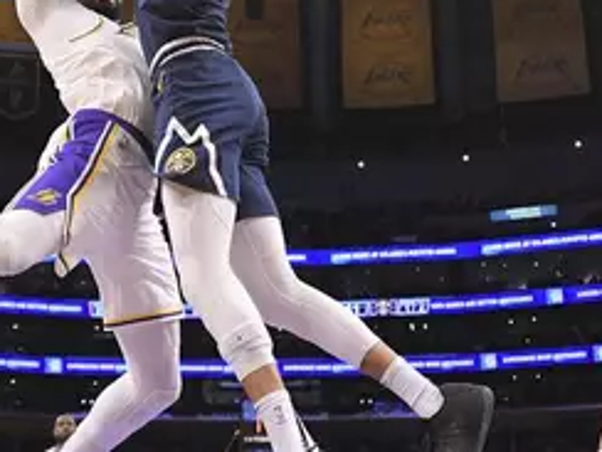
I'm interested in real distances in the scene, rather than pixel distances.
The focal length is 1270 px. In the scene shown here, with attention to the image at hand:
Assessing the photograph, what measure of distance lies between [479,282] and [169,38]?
1442 inches

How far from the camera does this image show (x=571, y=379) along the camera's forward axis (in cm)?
3902

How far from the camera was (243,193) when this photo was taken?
470 cm

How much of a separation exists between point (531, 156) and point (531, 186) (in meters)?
0.95

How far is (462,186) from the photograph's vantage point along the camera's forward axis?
41876 mm

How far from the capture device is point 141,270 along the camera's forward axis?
4882mm

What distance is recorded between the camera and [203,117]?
4399 millimetres

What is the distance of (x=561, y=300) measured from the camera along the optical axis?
1515 inches

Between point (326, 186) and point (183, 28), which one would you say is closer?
point (183, 28)

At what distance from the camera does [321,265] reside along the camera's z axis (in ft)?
131

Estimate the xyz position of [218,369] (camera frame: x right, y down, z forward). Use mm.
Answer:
(-2547, 4394, 38705)

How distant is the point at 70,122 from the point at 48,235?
0.65 metres

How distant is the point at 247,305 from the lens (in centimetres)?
441

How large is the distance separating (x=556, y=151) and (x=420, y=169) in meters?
4.38

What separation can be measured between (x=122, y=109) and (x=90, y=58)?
12.7 inches

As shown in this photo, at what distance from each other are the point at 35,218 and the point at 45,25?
1.04 m

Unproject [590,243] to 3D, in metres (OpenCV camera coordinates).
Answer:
(8.51, 0.52, 38.17)

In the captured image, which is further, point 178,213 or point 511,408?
point 511,408

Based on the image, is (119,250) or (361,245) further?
(361,245)

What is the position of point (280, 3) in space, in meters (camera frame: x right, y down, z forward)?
(-0.60, -6.12, 35.07)

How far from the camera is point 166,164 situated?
4.32m
